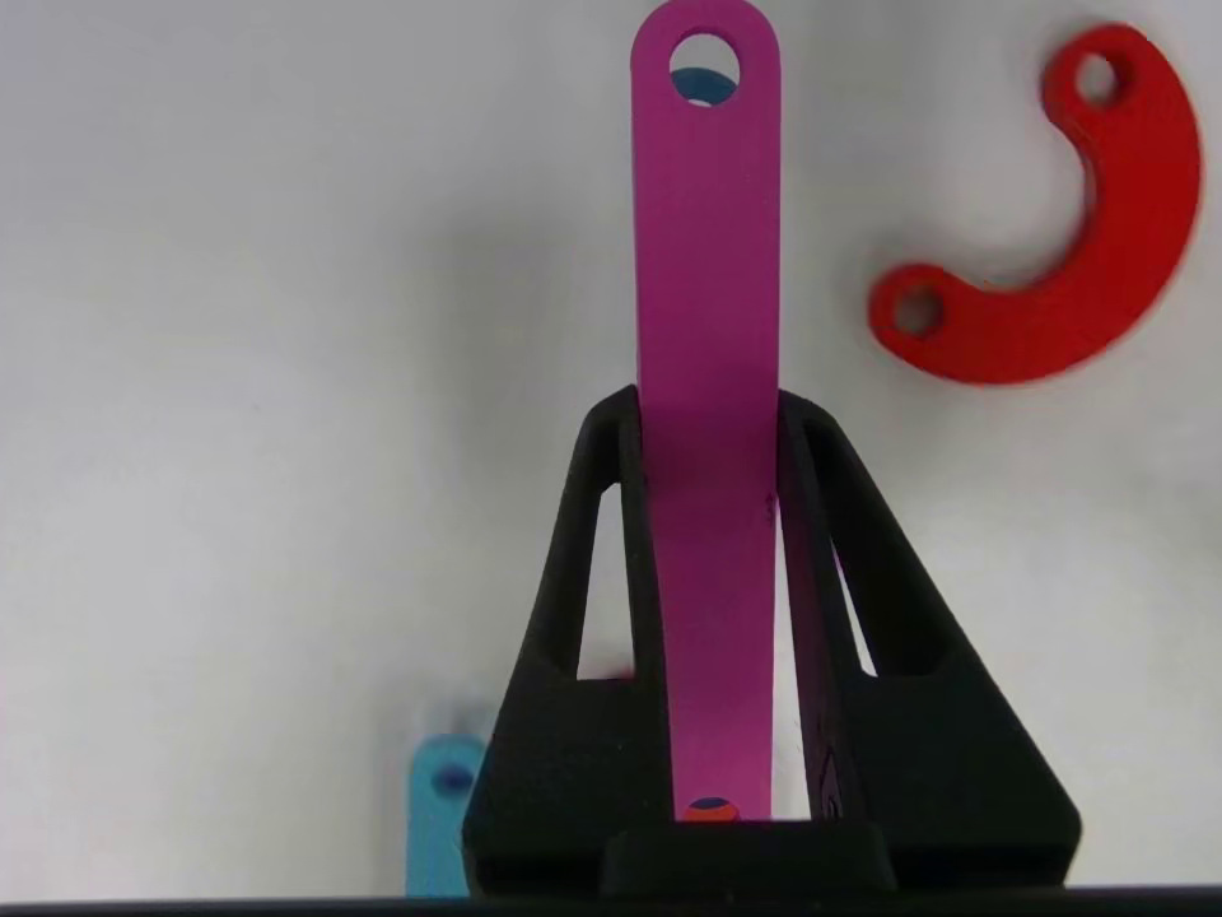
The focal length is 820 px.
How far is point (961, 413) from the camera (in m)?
0.167
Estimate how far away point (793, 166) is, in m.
0.157
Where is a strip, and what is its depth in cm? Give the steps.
Pixel: (707, 255)
Endpoints: (640, 411), (778, 411)
Size in the image = 778 − 640 = 138 px
Real size ≈ 2.0 cm
Depth = focal length × real size ÷ size in the image = 820 × 2.0 ÷ 138 = 11.9 cm
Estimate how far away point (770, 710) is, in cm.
13.4
